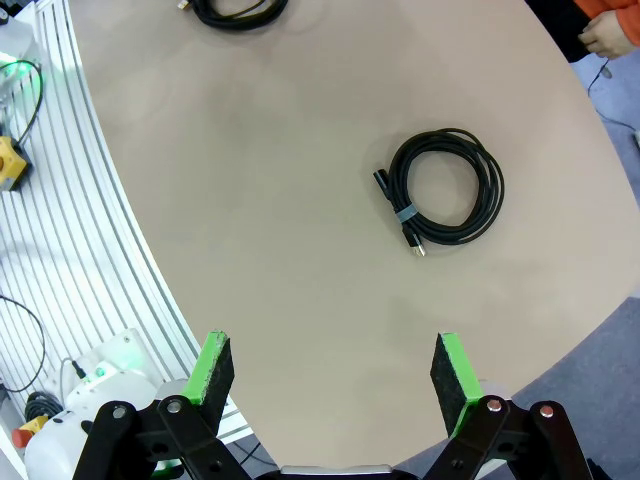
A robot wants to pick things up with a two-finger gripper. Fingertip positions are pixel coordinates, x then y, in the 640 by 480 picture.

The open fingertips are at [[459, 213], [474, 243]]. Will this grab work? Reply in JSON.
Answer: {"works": true}

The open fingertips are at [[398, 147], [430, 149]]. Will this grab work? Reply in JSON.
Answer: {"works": false, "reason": "too_narrow"}

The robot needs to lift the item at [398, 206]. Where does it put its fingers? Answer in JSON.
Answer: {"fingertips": [[464, 178], [499, 160]]}

